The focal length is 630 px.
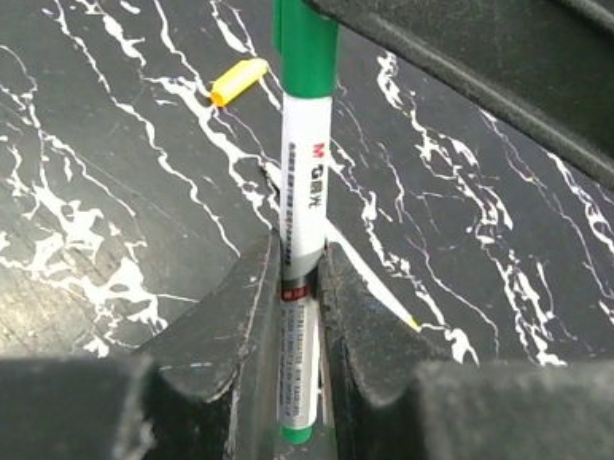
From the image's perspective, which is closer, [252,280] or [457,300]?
[252,280]

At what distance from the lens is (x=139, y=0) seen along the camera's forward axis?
355 millimetres

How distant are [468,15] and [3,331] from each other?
232 millimetres

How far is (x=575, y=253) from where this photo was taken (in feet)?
1.62

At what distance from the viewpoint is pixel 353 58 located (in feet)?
1.44

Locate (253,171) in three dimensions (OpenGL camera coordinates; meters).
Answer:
(-0.030, 0.034, -0.357)

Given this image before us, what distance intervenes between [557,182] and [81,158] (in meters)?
0.38

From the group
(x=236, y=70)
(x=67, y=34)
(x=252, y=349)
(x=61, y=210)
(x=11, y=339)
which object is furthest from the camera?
(x=236, y=70)

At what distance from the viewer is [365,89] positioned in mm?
432

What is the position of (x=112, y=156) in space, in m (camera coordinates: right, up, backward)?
(-0.098, 0.037, -0.313)

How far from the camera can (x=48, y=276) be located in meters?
0.28

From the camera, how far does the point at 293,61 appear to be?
11.6 cm

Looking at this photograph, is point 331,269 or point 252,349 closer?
point 252,349

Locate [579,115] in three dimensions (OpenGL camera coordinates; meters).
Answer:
(0.052, 0.022, -0.118)

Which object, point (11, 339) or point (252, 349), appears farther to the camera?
point (11, 339)

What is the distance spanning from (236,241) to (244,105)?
87mm

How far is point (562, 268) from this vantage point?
47.7 centimetres

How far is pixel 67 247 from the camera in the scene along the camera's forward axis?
28.6cm

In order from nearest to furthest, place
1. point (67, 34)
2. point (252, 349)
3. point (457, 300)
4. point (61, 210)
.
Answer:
point (252, 349)
point (61, 210)
point (67, 34)
point (457, 300)

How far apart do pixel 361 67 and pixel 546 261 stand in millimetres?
200

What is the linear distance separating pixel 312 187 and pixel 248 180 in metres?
0.23

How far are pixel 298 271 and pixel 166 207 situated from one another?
193 millimetres

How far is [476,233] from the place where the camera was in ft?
1.44
